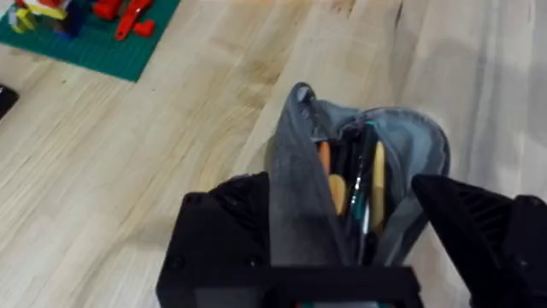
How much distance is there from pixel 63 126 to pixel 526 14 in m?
0.593

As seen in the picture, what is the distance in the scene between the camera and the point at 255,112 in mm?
325

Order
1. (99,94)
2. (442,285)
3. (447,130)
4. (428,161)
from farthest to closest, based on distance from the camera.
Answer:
(447,130), (99,94), (442,285), (428,161)

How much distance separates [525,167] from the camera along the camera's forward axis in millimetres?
339

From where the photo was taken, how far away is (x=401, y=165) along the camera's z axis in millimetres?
268

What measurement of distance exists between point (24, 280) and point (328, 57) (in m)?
0.357

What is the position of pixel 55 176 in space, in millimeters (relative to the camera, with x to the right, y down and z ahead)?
(-192, 17, 278)

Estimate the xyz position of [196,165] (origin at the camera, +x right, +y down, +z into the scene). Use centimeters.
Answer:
(-7.1, 0.8, 29.6)

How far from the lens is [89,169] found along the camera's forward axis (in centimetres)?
28.3

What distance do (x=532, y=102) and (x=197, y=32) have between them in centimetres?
40.7

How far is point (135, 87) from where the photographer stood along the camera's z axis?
319mm

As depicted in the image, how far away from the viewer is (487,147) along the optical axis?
343 millimetres

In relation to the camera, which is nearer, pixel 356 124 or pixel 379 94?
pixel 356 124

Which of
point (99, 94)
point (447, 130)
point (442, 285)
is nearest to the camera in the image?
point (442, 285)

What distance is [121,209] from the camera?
274 millimetres

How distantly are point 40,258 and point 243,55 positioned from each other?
0.269 m

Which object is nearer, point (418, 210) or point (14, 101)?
point (418, 210)

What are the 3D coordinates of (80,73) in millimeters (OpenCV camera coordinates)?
(-195, -86, 318)

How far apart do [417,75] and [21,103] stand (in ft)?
1.383

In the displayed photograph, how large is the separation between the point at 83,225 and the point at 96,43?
0.191 metres

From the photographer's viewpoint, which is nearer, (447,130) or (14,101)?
(14,101)

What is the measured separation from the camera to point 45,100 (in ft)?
0.994

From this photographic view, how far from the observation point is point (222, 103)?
0.324 m
